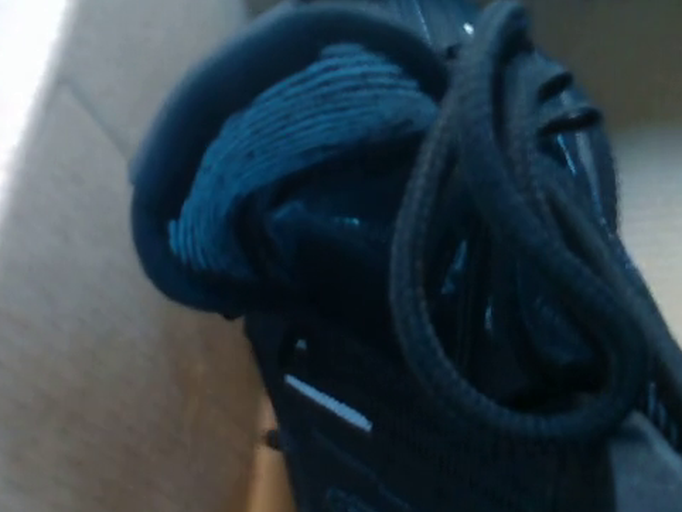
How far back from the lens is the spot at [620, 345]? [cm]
The camera is 10.8 centimetres from the spot at [620, 345].
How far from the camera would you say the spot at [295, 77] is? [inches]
Somewhere near 4.7 inches.
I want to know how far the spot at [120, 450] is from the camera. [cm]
It's 18.1 centimetres away.
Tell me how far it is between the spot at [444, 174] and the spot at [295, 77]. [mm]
Best guess: 25 millimetres.
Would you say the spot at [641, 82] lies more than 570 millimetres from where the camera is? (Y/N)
N
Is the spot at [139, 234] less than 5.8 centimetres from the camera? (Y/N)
N
